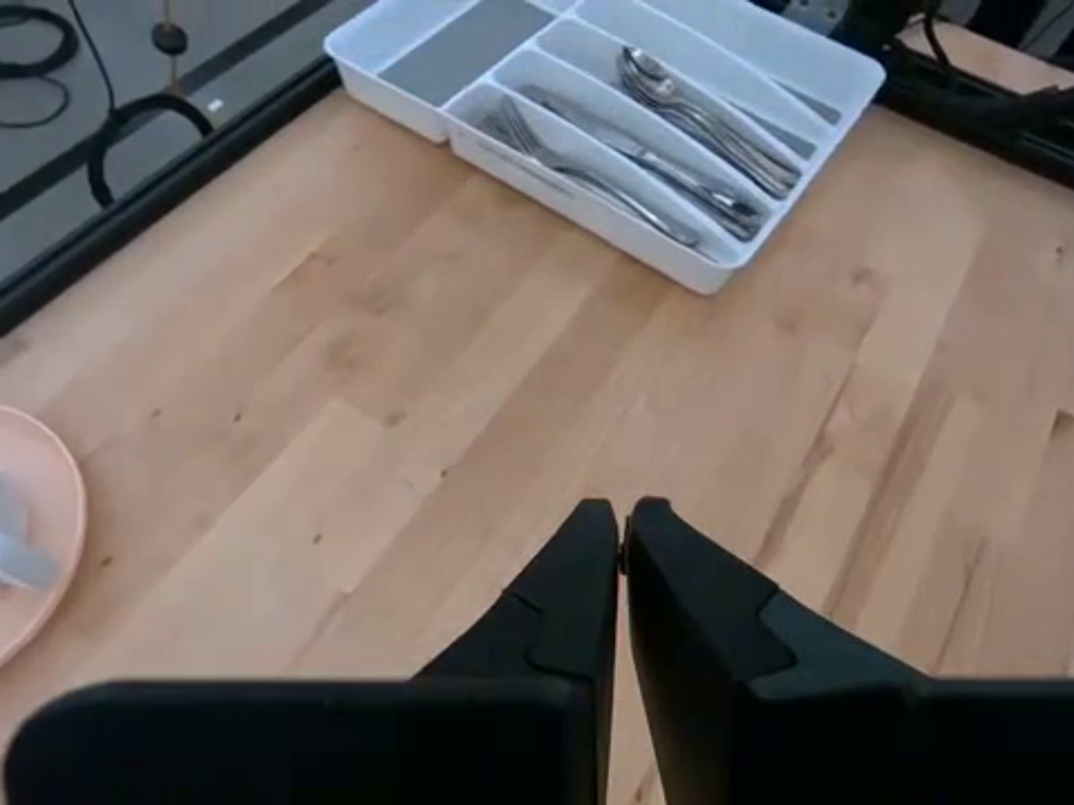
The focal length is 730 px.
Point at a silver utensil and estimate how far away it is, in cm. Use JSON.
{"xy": [721, 200], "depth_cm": 56.9}
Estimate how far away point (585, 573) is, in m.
0.079
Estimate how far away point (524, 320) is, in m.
0.520
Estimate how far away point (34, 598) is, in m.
0.384
